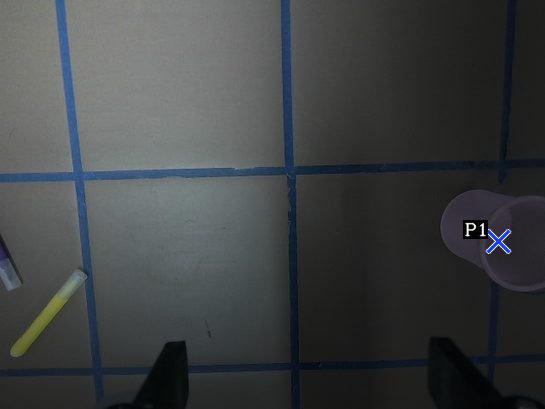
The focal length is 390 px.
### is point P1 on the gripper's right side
Yes.

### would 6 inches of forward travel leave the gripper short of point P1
Yes.

